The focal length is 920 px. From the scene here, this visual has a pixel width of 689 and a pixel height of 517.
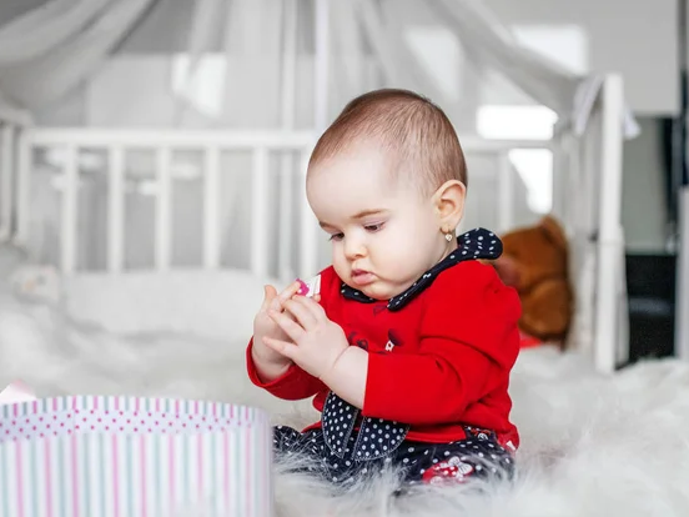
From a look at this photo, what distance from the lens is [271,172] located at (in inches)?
98.4

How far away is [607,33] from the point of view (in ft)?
9.58

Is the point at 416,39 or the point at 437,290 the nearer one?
the point at 437,290

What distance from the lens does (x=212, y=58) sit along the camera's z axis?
259 cm

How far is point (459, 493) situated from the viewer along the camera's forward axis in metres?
0.80

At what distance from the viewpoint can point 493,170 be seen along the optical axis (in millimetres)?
2689

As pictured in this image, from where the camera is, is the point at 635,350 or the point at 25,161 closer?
the point at 25,161

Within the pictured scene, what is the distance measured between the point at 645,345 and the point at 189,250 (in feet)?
4.92

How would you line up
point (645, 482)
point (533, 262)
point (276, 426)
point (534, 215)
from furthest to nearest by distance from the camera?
point (534, 215) → point (533, 262) → point (276, 426) → point (645, 482)

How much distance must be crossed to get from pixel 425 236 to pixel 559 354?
3.94 ft

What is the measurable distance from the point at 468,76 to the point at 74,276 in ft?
4.47

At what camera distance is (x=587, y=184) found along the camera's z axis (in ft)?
7.08

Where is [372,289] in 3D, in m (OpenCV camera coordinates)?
(0.03, 0.03, 0.91)

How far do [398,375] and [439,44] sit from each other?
2207 millimetres

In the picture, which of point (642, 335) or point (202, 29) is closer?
point (202, 29)

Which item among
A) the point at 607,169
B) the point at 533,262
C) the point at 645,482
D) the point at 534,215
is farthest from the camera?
the point at 534,215

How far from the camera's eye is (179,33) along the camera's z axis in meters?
2.54

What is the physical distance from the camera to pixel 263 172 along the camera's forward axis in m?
2.34

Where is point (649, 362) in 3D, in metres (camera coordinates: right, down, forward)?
(0.59, 0.20, 1.78)

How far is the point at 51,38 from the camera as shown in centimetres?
218

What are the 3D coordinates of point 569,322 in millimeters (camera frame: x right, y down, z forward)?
(573, 164, 2331)

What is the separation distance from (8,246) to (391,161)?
1.48 m

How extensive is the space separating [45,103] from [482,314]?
180 cm
